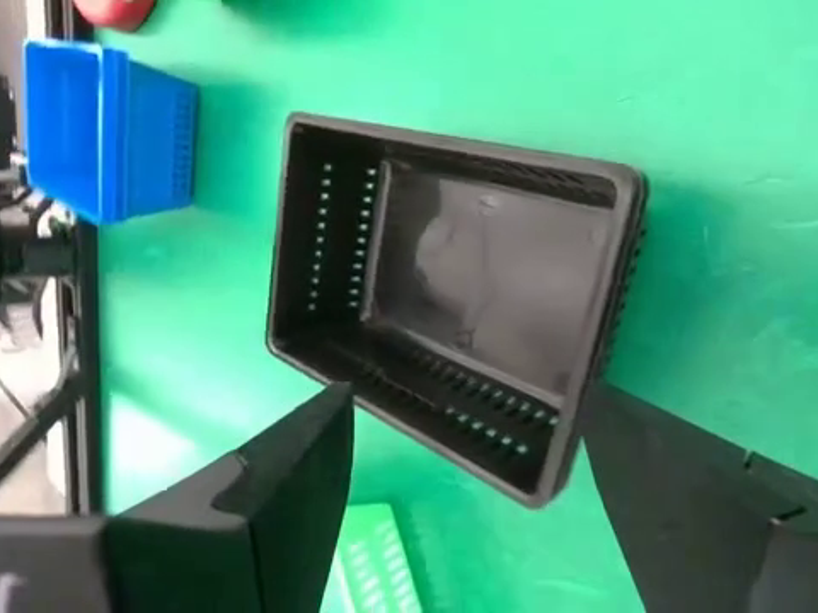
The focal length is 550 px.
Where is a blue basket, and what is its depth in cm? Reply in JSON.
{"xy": [111, 111], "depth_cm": 35.0}
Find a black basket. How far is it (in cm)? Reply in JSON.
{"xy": [455, 240], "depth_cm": 26.3}
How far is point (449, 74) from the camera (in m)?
0.260
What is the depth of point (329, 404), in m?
0.093
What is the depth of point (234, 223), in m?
0.391
